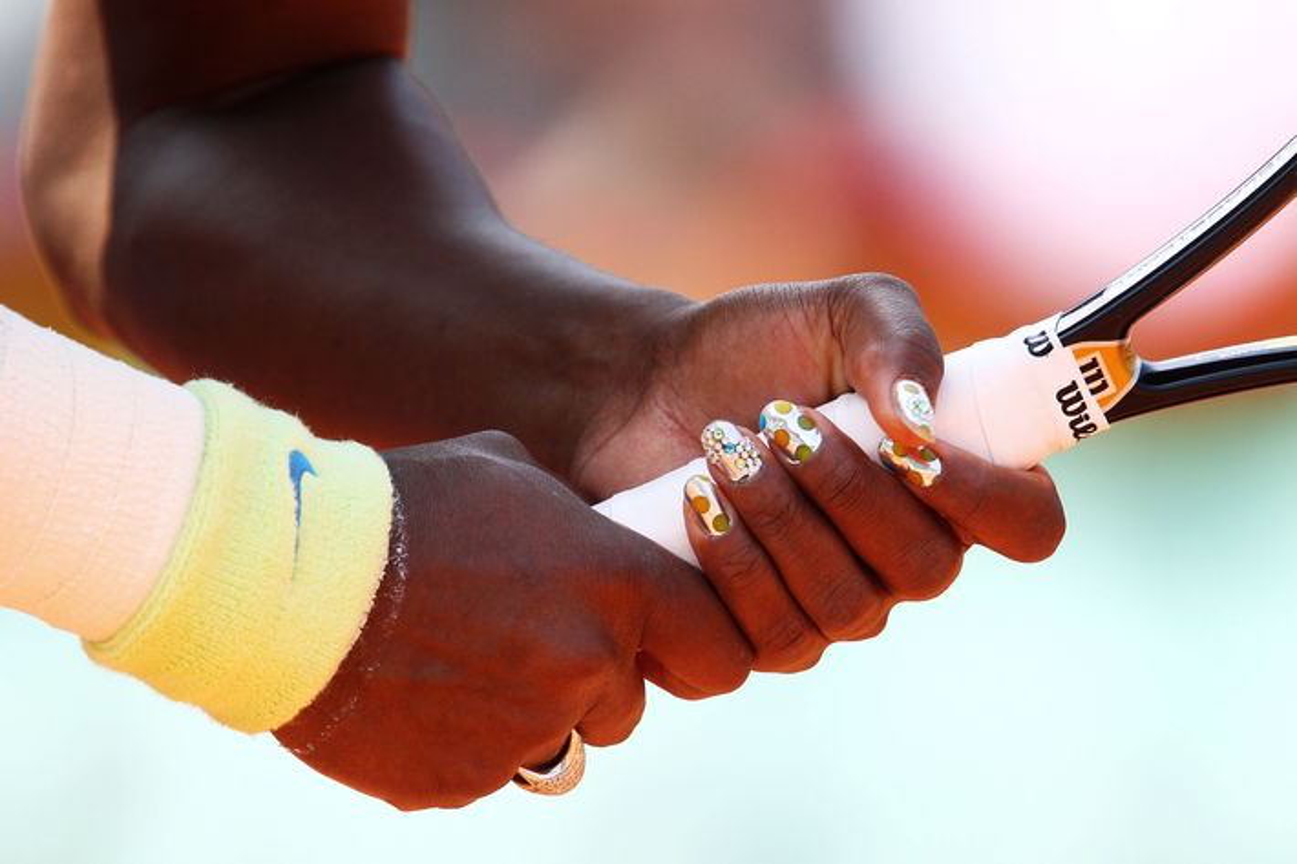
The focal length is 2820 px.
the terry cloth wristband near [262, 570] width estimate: 5 cm
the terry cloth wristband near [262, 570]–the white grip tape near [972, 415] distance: 21 cm
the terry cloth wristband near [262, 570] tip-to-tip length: 8 cm
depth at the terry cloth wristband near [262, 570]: 72 cm
